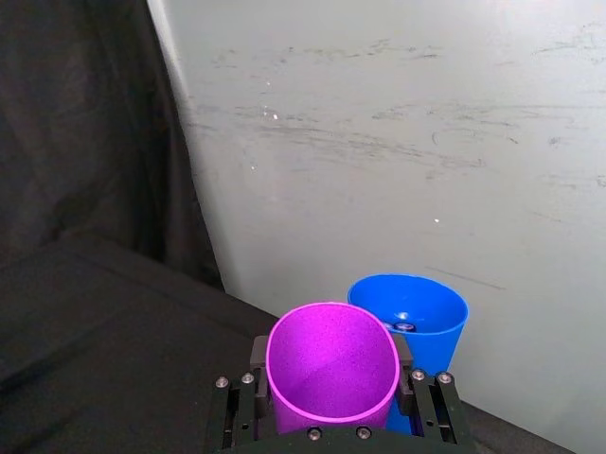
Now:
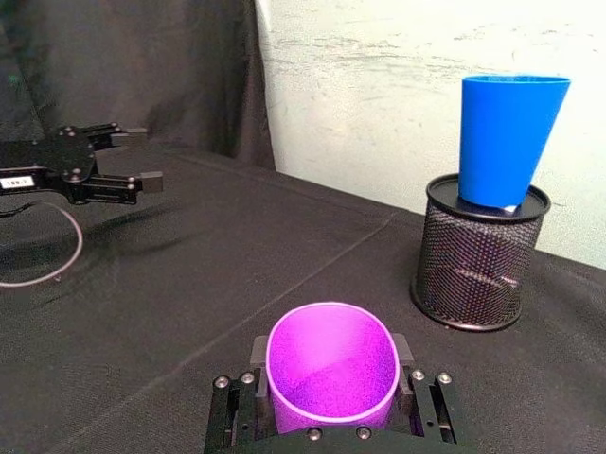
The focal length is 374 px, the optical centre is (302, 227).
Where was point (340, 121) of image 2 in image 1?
[271, 190]
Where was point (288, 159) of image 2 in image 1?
[225, 223]
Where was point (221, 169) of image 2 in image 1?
[133, 281]
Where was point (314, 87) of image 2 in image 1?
[241, 155]
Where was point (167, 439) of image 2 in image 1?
out of view
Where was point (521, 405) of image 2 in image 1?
out of view
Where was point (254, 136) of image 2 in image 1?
[184, 208]
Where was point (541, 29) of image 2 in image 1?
[456, 115]
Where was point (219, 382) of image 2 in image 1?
on the gripper
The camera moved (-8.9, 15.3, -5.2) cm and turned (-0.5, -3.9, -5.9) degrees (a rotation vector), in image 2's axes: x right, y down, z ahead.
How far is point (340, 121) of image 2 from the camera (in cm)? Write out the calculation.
Match in image 1: (271, 190)
Lens distortion: small
Without the rotation = (271, 190) rotated by (0.5, 3.9, 5.9) degrees = (301, 185)
Parallax in y = 185 − 121 = 64 px
Pixels from centre = 185 − 227 = -42 px
Depth = (focal length × move down − pixels from centre × move ahead) ÷ parallax = (374 × 15.3 − (-42) × (-5.2)) ÷ 64 = (5722.2 − 218.4) ÷ 64 = 5503.8 ÷ 64 = 86.0 cm
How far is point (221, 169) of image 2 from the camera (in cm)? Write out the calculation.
Match in image 1: (133, 281)
Lens distortion: small
Without the rotation = (133, 281) rotated by (0.5, 3.9, 5.9) degrees = (159, 260)
Parallax in y = 260 − 169 = 91 px
Pixels from centre = 260 − 227 = 33 px
Depth = (focal length × move down − pixels from centre × move ahead) ÷ parallax = (374 × 15.3 − 33 × (-5.2)) ÷ 91 = (5722.2 − (-171.6)) ÷ 91 = 5893.8 ÷ 91 = 64.8 cm
